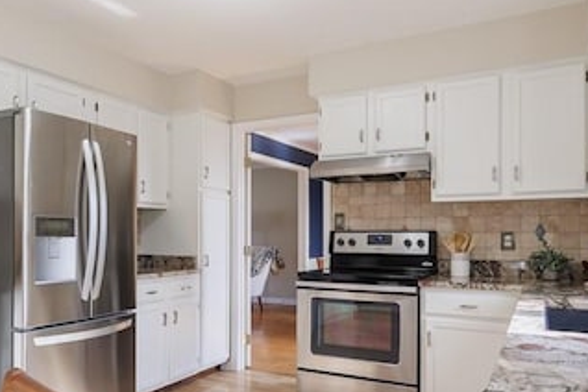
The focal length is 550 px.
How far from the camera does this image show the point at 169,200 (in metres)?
4.06

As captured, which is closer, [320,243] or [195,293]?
[195,293]

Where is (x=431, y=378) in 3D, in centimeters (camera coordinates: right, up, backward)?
(74, -99, -295)

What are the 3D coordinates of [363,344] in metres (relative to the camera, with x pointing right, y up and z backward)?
(0.39, -0.86, -3.11)

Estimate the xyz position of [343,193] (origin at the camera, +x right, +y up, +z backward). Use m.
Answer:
(0.34, 0.01, -4.00)

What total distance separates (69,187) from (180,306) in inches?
54.9

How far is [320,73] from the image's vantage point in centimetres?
372

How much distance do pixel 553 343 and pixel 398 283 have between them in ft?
5.78

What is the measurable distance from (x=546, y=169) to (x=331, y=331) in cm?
148

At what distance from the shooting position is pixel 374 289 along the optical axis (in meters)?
3.08

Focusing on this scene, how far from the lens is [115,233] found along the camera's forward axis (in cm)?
293

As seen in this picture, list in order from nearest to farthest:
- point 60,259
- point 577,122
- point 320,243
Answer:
point 60,259 < point 577,122 < point 320,243

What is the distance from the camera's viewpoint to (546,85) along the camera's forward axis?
314cm

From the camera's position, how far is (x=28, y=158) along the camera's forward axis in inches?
96.4

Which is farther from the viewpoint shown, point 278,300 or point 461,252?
point 278,300

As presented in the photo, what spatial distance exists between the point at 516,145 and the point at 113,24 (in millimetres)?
2389

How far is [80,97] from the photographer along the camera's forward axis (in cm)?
337

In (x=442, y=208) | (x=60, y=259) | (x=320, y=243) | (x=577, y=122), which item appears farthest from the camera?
(x=320, y=243)

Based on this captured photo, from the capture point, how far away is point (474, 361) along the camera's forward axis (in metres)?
2.87

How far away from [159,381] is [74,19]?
89.7 inches

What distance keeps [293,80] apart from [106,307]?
7.45 feet

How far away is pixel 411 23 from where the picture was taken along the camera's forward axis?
3288 mm

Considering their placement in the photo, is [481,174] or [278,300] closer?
[481,174]
